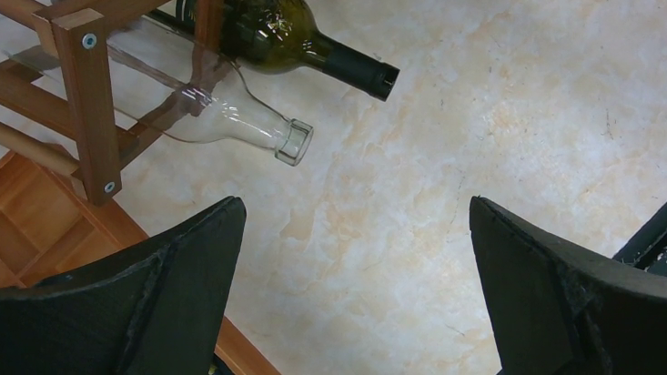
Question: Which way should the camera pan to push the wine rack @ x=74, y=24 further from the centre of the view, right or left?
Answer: Right.

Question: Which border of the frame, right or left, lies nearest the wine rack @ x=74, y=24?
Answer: Left.

